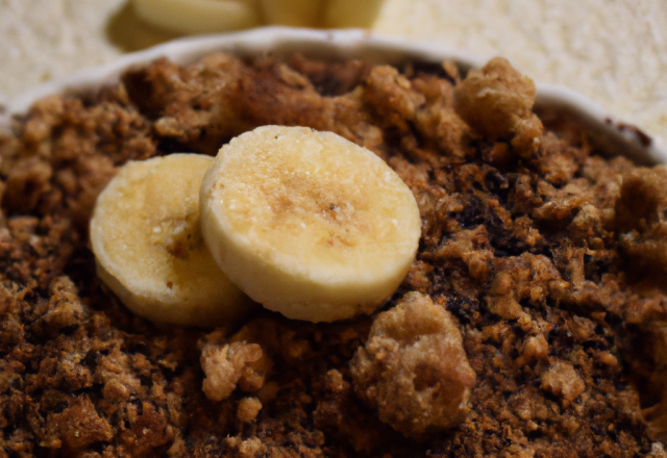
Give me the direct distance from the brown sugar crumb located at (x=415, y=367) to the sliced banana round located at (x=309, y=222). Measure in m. About 0.024m.
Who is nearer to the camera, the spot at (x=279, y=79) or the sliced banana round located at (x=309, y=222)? That's the sliced banana round located at (x=309, y=222).
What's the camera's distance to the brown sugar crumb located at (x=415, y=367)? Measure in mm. Maybe 118mm.
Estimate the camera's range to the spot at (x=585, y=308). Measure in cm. The camera is 13.1cm from the spot at (x=585, y=308).
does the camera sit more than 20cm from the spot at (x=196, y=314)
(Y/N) N.
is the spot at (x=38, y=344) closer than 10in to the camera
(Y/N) Y.
